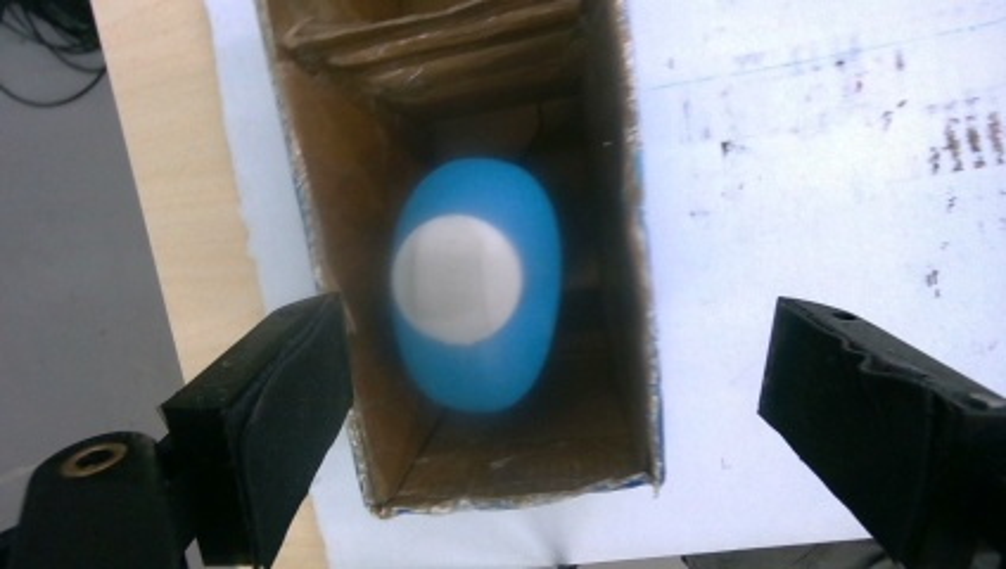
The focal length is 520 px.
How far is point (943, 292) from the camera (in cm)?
30.1
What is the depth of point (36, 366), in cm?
111.6
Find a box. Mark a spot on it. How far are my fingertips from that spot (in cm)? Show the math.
Where the fingertips would meet: pixel (547, 319), depth ≈ 11.4 cm
Box: pixel (423, 81), depth ≈ 21.8 cm
Forward = object depth - fingertip depth = 21.8 - 11.4 = 10.4 cm
Right of the fingertips ≈ -4.4 cm
Down from the fingertips ≈ -9.4 cm
Total distance = √(forward² + right² + down²) = √(10.4² + (-4.4)² + (-9.4)²) = 14.7 cm
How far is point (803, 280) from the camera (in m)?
0.31
